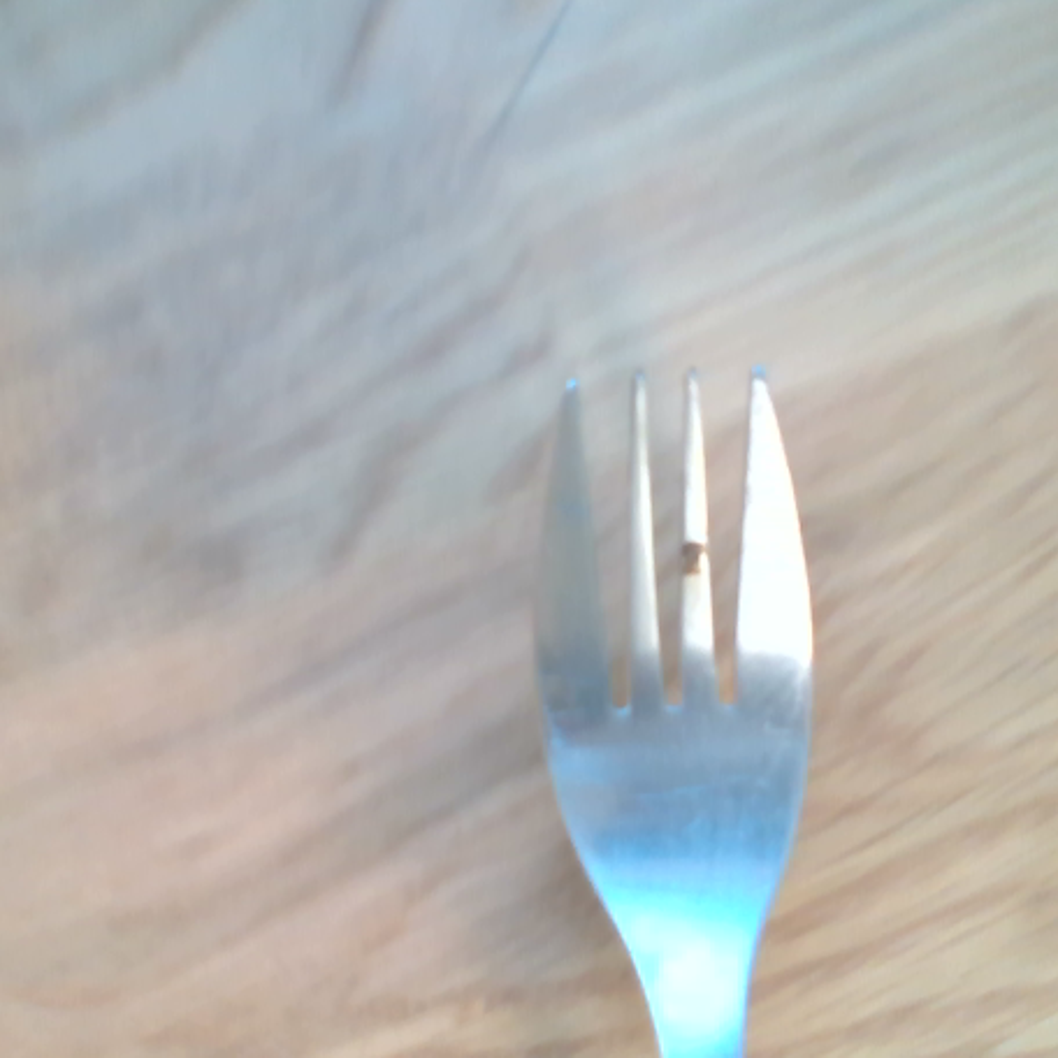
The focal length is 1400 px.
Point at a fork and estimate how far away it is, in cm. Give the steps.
Pixel: (671, 720)
Edge pixels: (544, 713), (810, 713)
Size in pixels = 810 − 544 = 266 px
Real size ≈ 2.7 cm
Depth = focal length × real size ÷ size in pixels = 1400 × 2.7 ÷ 266 = 14.2 cm
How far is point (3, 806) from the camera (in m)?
0.149
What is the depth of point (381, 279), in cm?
14.9
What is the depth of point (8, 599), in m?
0.149
